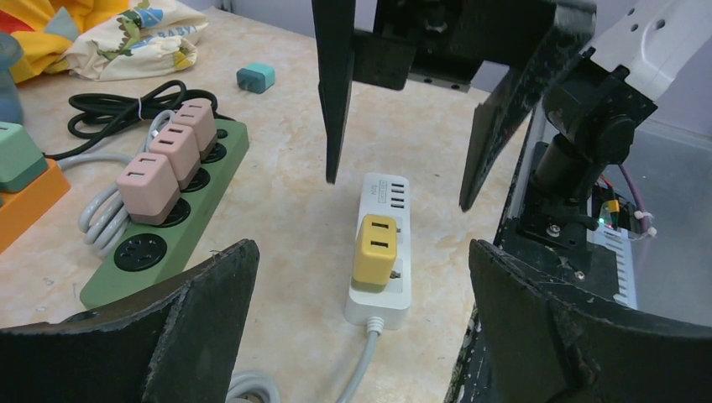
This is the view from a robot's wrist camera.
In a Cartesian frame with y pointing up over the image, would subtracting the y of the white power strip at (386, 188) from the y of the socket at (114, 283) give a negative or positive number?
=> negative
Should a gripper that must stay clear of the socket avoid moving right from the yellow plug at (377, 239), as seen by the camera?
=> no
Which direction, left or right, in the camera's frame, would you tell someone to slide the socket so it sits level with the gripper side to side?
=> right
